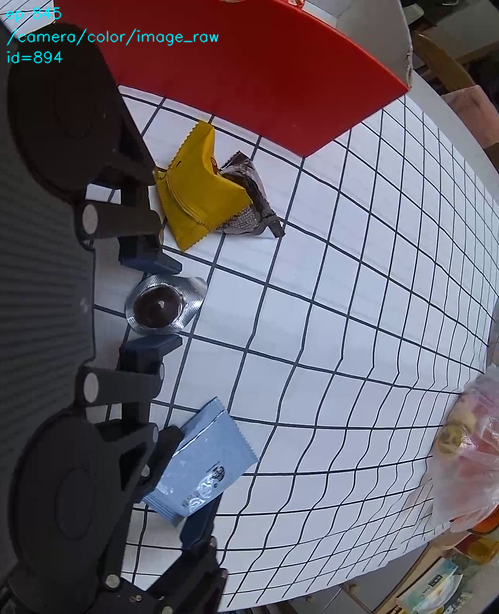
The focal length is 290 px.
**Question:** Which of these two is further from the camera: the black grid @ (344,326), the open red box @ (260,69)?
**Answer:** The black grid is farther.

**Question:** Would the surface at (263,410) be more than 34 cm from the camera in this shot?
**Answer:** no

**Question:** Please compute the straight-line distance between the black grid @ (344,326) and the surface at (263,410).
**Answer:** That's roughly 9.0 cm.

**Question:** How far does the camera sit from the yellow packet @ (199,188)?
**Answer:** Somewhere near 13.3 cm.

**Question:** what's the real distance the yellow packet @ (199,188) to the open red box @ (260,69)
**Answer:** approx 8.1 cm

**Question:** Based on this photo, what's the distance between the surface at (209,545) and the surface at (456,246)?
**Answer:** Looks like 40.1 cm.

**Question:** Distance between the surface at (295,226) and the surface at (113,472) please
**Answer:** ~18.5 cm

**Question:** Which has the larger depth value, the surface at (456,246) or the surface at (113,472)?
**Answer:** It would be the surface at (456,246).

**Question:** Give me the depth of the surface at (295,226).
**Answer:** Somewhere near 19.9 cm.

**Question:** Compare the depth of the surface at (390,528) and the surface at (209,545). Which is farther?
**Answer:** The surface at (390,528) is further away.

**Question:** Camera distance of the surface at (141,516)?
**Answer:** Looks like 16.3 cm.

